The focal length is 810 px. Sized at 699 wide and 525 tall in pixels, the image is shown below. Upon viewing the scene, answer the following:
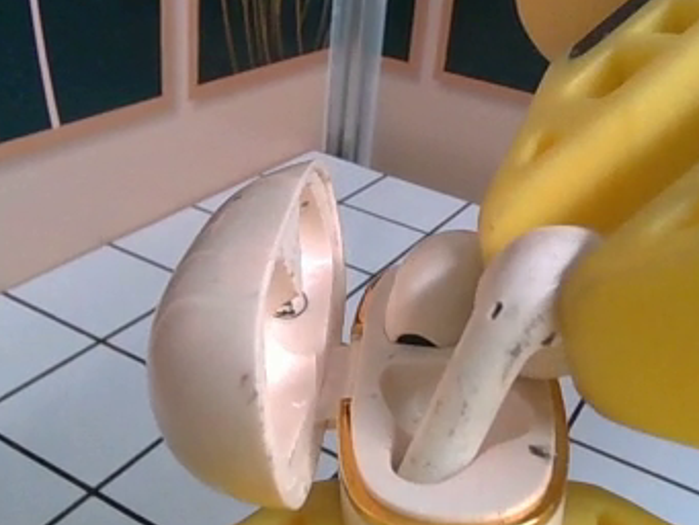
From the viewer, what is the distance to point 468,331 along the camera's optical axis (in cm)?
7.7

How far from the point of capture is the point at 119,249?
0.684m

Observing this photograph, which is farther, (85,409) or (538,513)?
(85,409)

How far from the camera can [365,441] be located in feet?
0.269

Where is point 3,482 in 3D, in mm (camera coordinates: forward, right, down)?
(454, -184, 118)

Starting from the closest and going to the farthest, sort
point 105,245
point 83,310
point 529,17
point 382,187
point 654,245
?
point 654,245, point 83,310, point 105,245, point 529,17, point 382,187

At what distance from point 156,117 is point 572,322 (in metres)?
0.659

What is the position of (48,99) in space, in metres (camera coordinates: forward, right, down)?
(0.594, -0.213, -0.116)

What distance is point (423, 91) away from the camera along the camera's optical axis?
88.4 centimetres

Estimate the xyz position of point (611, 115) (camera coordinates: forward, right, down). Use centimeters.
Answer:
(8.7, 2.9, -1.6)

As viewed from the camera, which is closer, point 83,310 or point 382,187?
point 83,310

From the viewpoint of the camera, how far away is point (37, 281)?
630 mm

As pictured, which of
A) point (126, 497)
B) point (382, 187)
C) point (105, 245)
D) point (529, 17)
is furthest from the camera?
point (382, 187)

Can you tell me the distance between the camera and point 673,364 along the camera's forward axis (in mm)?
68

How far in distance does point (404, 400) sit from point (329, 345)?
0.047 ft

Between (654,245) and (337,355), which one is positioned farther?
(337,355)

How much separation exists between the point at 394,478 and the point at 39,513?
410 mm

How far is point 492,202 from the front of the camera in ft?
0.293

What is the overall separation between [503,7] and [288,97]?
0.238 m

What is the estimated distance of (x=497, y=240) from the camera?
0.085 meters

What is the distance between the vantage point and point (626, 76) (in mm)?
98

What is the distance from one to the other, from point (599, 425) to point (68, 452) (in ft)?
1.079

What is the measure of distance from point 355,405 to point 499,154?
805mm
